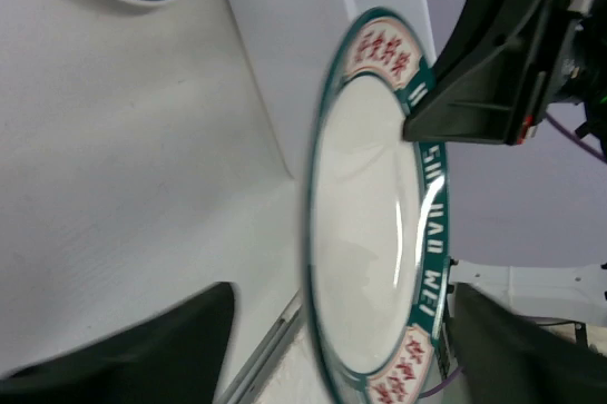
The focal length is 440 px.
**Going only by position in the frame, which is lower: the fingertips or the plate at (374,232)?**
The fingertips.

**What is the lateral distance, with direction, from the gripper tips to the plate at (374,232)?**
1.4 centimeters to the right.

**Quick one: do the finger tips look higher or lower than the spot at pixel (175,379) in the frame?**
Higher.

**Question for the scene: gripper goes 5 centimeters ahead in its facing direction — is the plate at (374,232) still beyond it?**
Yes.

